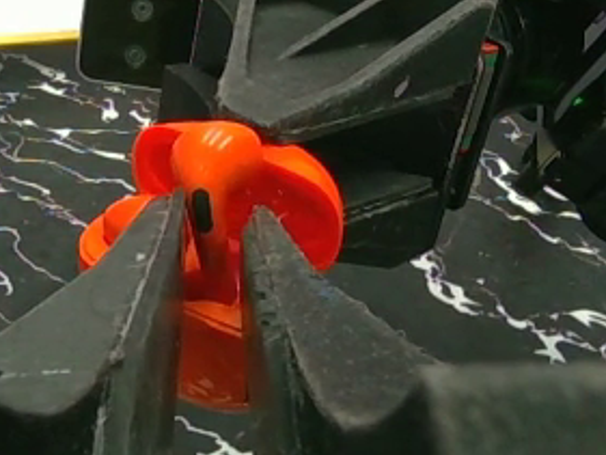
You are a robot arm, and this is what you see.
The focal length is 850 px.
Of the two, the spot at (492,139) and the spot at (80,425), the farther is the spot at (492,139).
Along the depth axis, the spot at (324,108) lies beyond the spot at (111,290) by 0.069 m.
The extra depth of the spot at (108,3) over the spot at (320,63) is 0.095 m.
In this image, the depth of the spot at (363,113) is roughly 0.183 m.
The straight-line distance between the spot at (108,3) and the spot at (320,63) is 0.126 m.
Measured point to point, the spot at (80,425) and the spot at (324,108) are 0.117 m apart.
